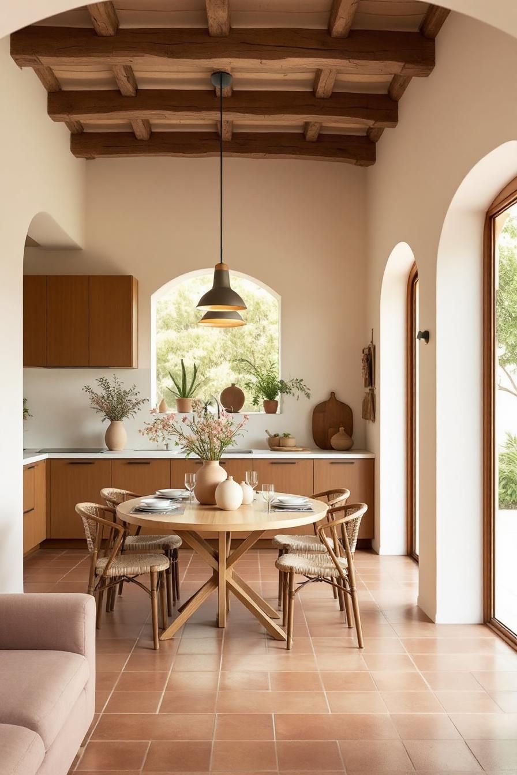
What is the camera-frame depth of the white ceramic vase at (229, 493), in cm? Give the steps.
Edge pixels: (229, 475), (229, 511)
Actual span parallel to the image plane ~ 20.6 cm
Apparent span = 511 - 475 = 36 px
Focal length ~ 710 px
Distance = focal length * actual span / apparent span = 710 * 20.6 / 36 = 406.3 cm
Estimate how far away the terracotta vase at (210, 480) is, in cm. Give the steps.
Edge pixels: (218, 461), (199, 503)
Actual span parallel to the image plane ~ 28.5 cm
Apparent span = sqrt((218 - 199)**2 + (503 - 461)**2) = 46 px
Distance = focal length * actual span / apparent span = 710 * 28.5 / 46 = 439.9 cm
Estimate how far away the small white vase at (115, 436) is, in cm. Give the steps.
Edge pixels: (115, 420), (115, 451)
Actual span parallel to the image plane ~ 29.5 cm
Apparent span = 451 - 420 = 31 px
Distance = focal length * actual span / apparent span = 710 * 29.5 / 31 = 675.6 cm
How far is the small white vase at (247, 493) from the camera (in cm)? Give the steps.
Edge pixels: (244, 481), (246, 505)
Actual span parallel to the image plane ~ 14.9 cm
Apparent span = sqrt((246 - 244)**2 + (505 - 481)**2) = 24 px
Distance = focal length * actual span / apparent span = 710 * 14.9 / 24 = 440.8 cm
